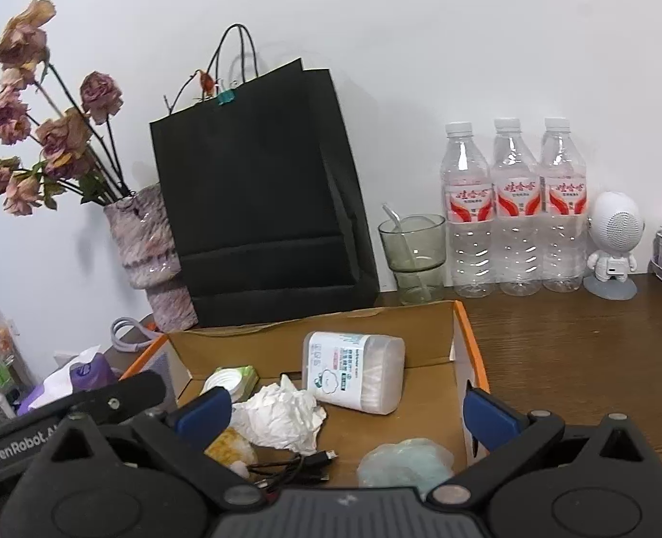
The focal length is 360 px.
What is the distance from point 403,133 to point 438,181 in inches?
3.10

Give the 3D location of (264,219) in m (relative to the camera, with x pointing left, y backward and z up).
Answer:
(0.080, -0.421, 0.060)

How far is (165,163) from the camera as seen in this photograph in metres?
0.434

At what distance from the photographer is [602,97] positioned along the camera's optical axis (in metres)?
0.326

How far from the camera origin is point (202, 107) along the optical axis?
40.4 centimetres

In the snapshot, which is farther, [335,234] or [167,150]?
[167,150]

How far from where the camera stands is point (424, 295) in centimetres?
45.0

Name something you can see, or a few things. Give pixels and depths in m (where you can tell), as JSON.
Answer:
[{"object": "table", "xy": [587, 368], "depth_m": 0.266}, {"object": "glass", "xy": [411, 258]}, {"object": "water bottles", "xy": [515, 210]}]

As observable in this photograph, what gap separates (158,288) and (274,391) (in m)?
0.355

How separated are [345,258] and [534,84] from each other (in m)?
0.335

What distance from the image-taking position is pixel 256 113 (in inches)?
14.85

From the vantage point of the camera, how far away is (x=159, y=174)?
44.0cm

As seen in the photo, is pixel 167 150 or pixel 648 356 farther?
pixel 167 150

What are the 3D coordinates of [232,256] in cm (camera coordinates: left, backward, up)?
(12.9, -45.5, 1.8)

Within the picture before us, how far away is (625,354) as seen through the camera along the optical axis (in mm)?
262

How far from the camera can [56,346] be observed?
0.975m

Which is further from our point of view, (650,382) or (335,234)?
(335,234)

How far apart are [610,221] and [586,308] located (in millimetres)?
113
